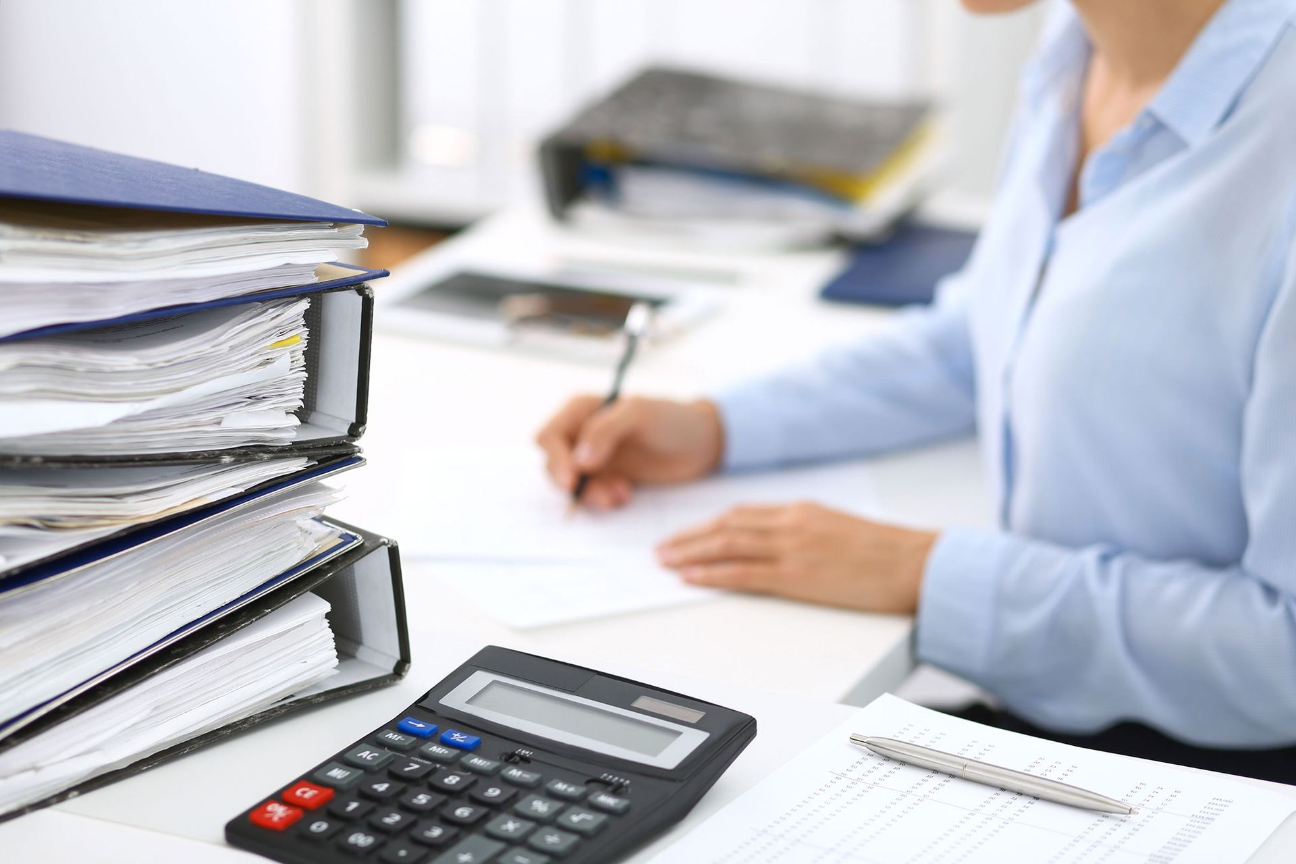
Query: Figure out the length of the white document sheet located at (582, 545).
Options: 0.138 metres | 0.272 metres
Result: 0.272 metres
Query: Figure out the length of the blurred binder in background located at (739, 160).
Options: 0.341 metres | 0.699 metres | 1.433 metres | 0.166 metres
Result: 0.341 metres
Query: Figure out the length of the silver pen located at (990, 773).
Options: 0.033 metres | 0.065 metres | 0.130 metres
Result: 0.130 metres
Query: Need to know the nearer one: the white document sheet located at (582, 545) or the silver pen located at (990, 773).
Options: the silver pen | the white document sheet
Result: the silver pen
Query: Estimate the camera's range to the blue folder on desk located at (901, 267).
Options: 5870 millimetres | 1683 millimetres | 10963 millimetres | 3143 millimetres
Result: 1683 millimetres
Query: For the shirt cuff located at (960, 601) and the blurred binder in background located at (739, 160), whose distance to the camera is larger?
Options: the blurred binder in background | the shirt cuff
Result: the blurred binder in background
